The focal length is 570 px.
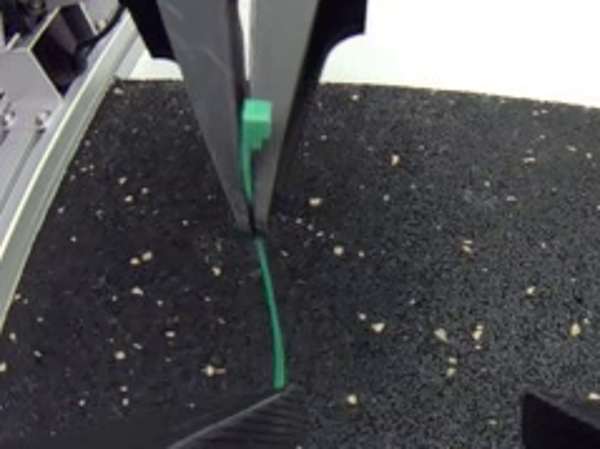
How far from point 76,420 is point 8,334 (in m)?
0.08

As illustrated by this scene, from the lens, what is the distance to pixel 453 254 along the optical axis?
296 mm

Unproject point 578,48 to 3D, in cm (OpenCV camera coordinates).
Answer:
(19.9, -13.4, 37.1)

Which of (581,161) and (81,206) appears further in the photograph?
(81,206)

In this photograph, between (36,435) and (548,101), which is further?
(548,101)

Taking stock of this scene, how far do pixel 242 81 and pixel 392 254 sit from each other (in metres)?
0.19

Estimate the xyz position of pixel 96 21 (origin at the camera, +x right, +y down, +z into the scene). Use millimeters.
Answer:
(-168, -160, 418)

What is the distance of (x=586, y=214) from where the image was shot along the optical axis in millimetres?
290

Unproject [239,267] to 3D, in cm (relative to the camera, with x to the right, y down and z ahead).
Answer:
(-3.4, 2.3, 31.9)

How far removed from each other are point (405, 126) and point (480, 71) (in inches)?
3.11

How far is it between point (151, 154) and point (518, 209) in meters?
0.24

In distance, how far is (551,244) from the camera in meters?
0.29

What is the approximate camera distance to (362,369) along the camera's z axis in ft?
0.90

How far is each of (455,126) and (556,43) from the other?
0.405 ft

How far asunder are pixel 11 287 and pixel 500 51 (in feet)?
1.23

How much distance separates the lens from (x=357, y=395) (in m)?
0.27

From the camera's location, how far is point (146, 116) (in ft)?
1.32

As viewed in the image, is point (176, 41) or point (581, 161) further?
point (581, 161)

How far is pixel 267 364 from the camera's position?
0.29m

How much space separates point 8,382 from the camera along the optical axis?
0.31 meters

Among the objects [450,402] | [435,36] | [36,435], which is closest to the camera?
[450,402]

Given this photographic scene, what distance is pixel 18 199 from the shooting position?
0.36 metres

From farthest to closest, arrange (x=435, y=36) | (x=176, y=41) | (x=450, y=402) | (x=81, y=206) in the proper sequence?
(x=435, y=36) → (x=81, y=206) → (x=450, y=402) → (x=176, y=41)
